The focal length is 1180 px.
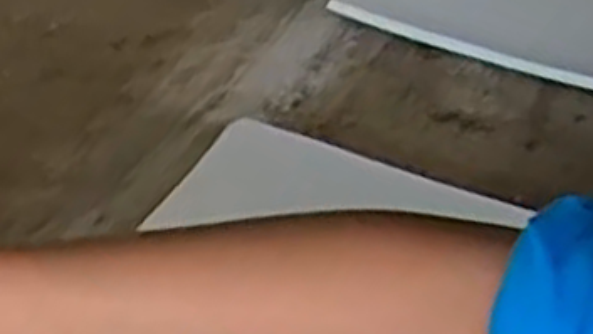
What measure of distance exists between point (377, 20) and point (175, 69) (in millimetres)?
166

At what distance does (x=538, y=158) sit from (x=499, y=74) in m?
0.087

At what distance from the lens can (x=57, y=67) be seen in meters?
0.915

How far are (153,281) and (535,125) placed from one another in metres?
0.530

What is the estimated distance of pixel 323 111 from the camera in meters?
0.861

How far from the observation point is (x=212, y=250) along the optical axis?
39.4cm

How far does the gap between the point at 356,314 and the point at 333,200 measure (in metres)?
0.404

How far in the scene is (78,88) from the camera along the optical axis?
0.896 m

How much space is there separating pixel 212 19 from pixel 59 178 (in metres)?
0.206

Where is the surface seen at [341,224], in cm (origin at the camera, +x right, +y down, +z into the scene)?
(1.5, 1.9, 39.6)

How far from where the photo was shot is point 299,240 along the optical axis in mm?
393

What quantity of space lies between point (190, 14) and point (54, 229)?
0.219 metres

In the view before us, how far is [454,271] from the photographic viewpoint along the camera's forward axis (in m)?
0.387

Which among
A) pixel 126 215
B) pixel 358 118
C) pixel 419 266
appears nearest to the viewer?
pixel 419 266

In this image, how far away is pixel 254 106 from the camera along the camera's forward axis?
862 millimetres

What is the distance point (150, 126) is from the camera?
2.850ft

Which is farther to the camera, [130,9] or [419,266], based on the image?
[130,9]

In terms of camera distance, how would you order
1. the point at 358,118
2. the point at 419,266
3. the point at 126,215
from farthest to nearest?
the point at 358,118
the point at 126,215
the point at 419,266

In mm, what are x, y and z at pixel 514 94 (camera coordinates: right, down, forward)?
(162, -54, 886)

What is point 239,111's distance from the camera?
0.859 m

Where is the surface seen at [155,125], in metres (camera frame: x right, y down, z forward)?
(-0.104, -0.031, 0.870)

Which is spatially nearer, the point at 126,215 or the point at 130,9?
the point at 126,215

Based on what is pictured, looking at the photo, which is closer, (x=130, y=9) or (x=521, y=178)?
(x=521, y=178)
